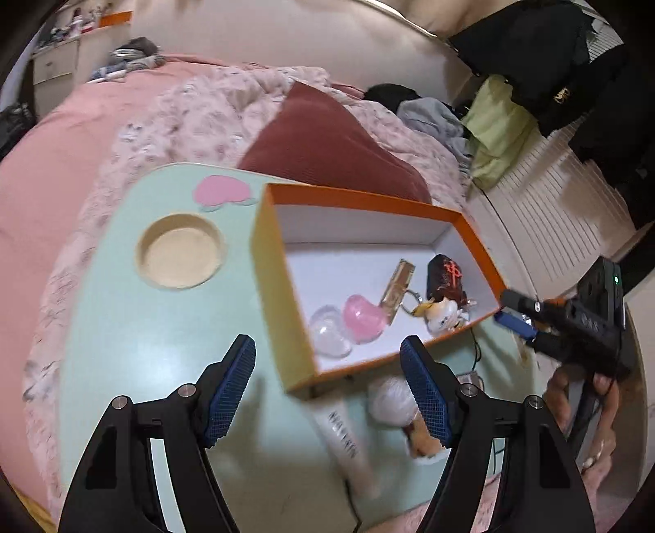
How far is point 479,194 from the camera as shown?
0.914 meters

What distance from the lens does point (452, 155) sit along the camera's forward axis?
0.938m

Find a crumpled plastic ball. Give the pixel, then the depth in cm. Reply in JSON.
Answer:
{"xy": [389, 402], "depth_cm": 14.8}

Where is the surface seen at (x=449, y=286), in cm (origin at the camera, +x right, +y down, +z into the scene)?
(13.4, 1.2, 25.1)

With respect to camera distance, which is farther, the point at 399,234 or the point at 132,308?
the point at 399,234

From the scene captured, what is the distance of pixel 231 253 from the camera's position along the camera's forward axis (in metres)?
0.200

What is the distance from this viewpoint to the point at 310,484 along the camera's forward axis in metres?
0.124

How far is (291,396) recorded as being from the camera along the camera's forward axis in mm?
156

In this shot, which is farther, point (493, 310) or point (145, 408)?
point (493, 310)

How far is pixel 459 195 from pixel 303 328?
1000 millimetres

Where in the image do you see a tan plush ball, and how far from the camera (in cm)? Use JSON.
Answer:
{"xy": [421, 442], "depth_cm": 14.9}

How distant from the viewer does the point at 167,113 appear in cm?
46.7

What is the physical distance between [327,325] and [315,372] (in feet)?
0.260

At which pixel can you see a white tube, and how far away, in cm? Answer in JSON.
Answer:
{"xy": [344, 442], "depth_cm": 13.9}

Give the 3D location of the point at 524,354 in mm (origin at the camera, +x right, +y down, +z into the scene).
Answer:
(317, 126, 295)

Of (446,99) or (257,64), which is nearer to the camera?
(257,64)

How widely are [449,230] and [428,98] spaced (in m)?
1.035

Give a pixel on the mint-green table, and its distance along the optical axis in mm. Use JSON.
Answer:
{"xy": [135, 328], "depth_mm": 135}

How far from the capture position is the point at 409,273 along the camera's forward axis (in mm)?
257

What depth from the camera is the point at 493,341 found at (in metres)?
0.277

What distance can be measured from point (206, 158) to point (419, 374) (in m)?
0.471

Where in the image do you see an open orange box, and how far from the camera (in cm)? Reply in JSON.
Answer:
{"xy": [283, 311], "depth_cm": 14.6}

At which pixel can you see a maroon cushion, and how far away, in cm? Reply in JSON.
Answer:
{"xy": [323, 139], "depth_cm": 30.4}
